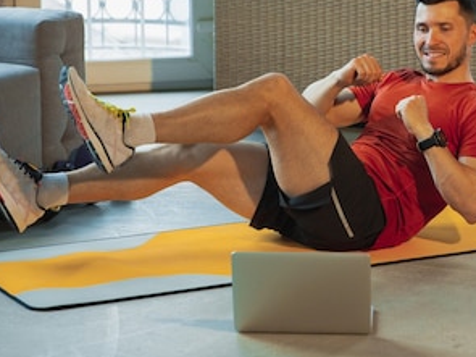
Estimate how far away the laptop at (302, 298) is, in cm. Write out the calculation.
Endpoints: (232, 292), (372, 292)
Physical size ≈ 32.0 cm
Size in pixels = 372 − 232 = 140 px
Focal length ≈ 1400 px
Depth = focal length × physical size / size in pixels = 1400 × 32.0 / 140 = 320.0 cm
